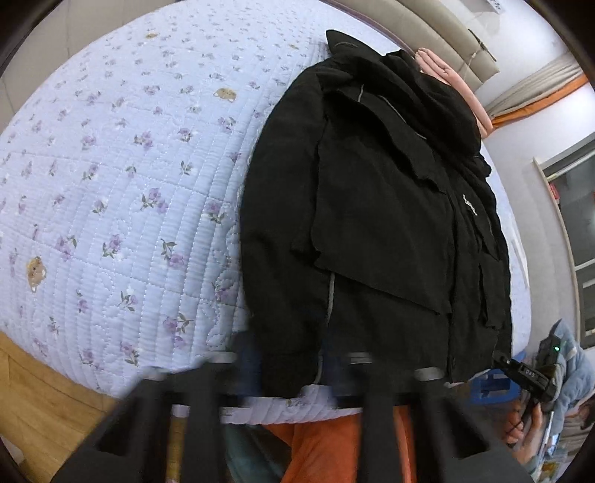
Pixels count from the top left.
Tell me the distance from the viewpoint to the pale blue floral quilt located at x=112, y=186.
About 116 millimetres from the camera.
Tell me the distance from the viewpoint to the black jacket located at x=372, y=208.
About 171 millimetres from the camera.
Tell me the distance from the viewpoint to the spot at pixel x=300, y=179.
About 160 millimetres from the camera.
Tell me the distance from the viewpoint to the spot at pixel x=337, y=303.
About 150 millimetres from the camera.
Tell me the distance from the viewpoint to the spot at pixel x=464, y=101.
About 269 millimetres from the camera.
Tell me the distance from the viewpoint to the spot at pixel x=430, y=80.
About 268 millimetres from the camera.
